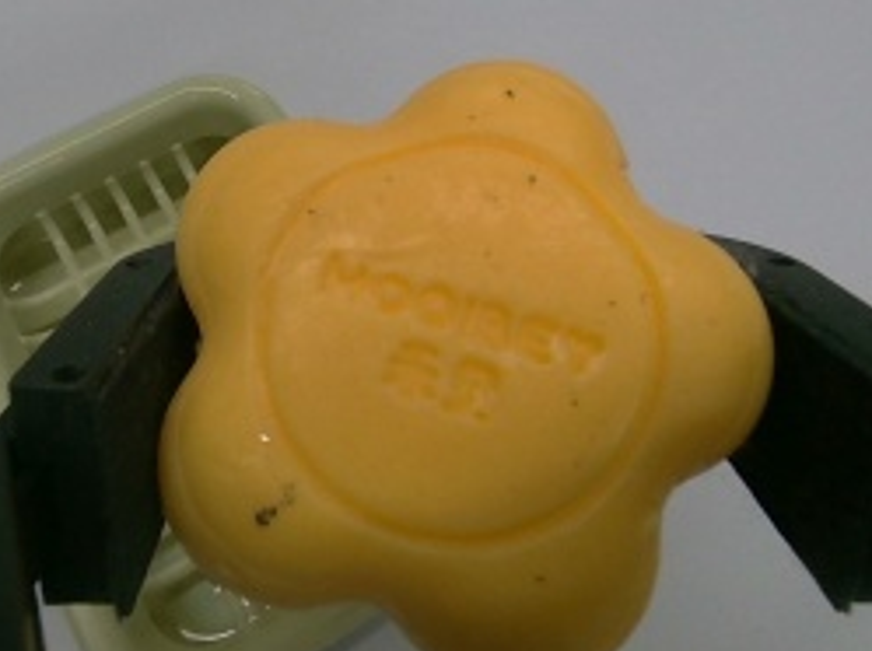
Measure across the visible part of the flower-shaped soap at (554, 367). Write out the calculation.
Actual span: about 5.0 cm
Edge pixels: (206, 339), (764, 385)
Apparent span = sqrt((764 - 206)^2 + (385 - 339)^2) = 560 px
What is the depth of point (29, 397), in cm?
6.4
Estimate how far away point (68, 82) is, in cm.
21.5
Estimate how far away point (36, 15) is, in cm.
22.4
